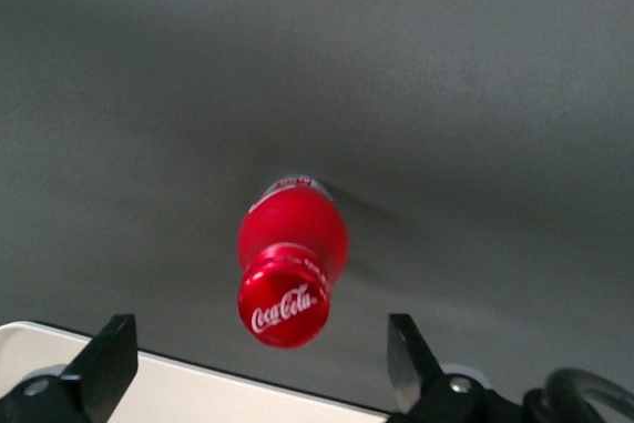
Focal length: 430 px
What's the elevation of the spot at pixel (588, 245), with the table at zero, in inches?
0.0 inches
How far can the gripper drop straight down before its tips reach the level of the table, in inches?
6.1 inches
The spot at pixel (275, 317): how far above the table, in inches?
7.3 inches
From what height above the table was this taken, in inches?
12.1 inches
